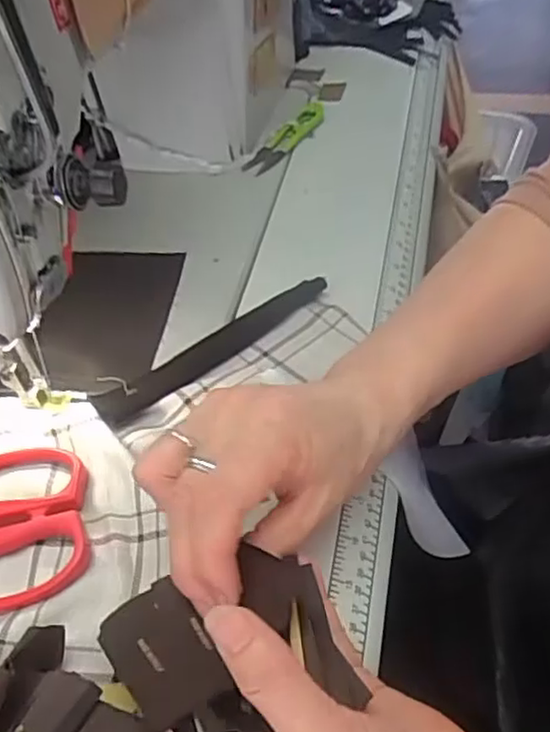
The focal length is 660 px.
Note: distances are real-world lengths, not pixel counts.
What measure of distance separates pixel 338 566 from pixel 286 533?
0.220 ft

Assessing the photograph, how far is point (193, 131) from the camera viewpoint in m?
0.56

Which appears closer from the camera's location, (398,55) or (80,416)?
(80,416)

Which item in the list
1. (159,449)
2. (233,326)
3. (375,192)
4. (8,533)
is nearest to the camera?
(159,449)

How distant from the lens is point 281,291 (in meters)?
0.46

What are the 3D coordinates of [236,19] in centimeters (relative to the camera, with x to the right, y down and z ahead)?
(-2.4, -22.9, 52.2)

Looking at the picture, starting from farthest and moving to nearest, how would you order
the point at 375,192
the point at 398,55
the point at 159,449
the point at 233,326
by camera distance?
1. the point at 398,55
2. the point at 375,192
3. the point at 233,326
4. the point at 159,449

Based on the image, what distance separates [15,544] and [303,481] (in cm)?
16.5

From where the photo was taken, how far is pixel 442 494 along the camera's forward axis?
0.57 meters

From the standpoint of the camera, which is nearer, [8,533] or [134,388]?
[8,533]

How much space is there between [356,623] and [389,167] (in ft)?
1.31

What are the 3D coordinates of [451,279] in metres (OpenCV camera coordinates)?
(0.090, -0.040, 0.345)

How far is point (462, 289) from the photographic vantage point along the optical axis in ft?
1.10

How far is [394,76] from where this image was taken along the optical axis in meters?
0.69

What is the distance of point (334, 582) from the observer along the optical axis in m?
0.30

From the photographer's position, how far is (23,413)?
39.7cm

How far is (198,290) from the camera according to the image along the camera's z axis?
0.47m

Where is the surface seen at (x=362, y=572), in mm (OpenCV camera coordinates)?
(44, 104, 315)

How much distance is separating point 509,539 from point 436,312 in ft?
0.72

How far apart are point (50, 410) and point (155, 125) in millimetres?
259

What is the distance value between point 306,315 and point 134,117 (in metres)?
0.22

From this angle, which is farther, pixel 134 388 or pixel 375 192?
pixel 375 192

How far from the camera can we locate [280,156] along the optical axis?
1.949 ft
